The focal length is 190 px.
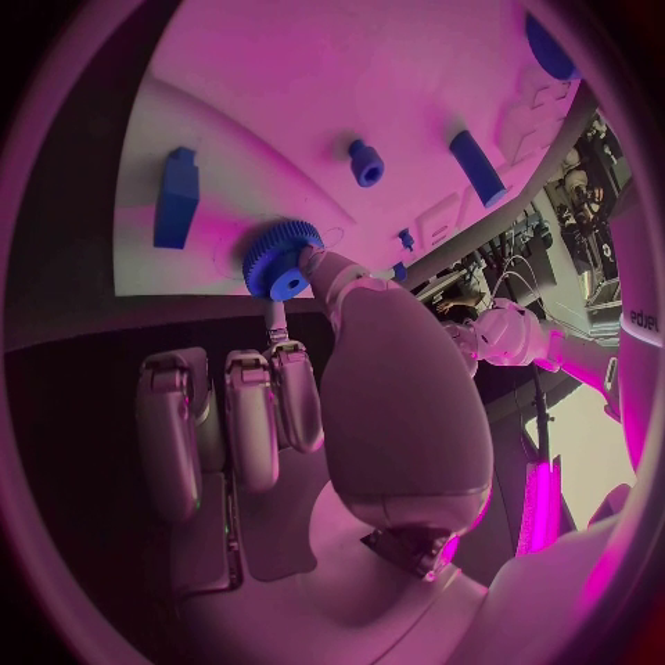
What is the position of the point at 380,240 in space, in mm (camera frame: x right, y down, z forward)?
(58, -81, 192)

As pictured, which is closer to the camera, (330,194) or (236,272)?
(330,194)

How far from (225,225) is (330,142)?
0.066m

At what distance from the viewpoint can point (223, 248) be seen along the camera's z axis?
104 mm

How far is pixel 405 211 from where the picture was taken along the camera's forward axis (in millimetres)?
153

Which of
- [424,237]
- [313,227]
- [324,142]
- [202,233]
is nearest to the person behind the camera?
[324,142]

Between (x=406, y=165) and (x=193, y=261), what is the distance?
14.1 centimetres

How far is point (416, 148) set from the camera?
0.077m

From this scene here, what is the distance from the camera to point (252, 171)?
0.230ft

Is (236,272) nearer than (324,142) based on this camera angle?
No

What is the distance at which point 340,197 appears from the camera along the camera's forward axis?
0.309 ft

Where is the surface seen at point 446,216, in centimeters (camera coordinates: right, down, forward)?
(14.1, -10.9, 17.8)

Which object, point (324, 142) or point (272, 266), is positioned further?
point (272, 266)

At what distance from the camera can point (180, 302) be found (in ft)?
0.411

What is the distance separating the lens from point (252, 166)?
68 millimetres

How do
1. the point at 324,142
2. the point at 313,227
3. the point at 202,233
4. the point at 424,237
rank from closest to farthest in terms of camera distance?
1. the point at 324,142
2. the point at 202,233
3. the point at 313,227
4. the point at 424,237

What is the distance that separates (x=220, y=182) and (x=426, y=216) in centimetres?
19.1

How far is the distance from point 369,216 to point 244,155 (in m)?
0.091

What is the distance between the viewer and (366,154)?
6.2 centimetres

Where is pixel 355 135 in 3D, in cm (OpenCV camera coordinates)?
(1.2, -6.6, 6.1)

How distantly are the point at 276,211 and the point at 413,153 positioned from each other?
84mm

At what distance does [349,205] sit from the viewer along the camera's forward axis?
10.5 centimetres
